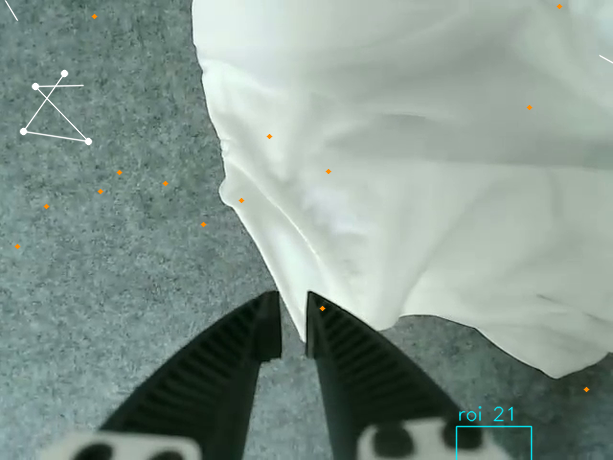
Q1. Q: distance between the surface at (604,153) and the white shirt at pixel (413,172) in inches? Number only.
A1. 3.2

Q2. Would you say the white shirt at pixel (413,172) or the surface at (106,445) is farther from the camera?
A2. white shirt at pixel (413,172)

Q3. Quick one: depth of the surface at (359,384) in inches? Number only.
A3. 3.7

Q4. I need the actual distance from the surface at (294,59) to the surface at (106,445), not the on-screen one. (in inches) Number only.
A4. 6.3

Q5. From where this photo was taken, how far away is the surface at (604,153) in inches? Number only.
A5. 7.4

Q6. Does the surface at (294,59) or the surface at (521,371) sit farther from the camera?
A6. surface at (521,371)

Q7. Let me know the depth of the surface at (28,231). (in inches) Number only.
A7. 9.0

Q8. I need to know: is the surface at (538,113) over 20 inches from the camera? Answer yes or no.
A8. No

